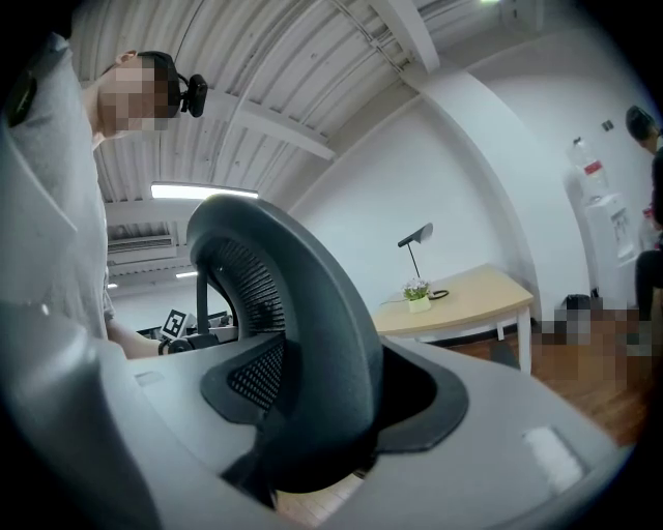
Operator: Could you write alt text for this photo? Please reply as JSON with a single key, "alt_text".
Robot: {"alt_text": "Fisheye view of a white room with a dark curved object in front, a person wearing headgear on the left, and a light wooden table holding a lamp and a small flower pot."}
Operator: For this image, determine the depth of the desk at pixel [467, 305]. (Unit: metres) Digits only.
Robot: 0.58
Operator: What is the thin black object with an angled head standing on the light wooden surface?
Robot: It is a desk lamp.
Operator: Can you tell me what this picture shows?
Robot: It is a wide-angle view of a white-walled room with a dark curved object with mesh-like panels up close, a person in a light top and headgear leaning in on the left, a wooden table with a lamp and flowers, and another person partly visible at the right edge.
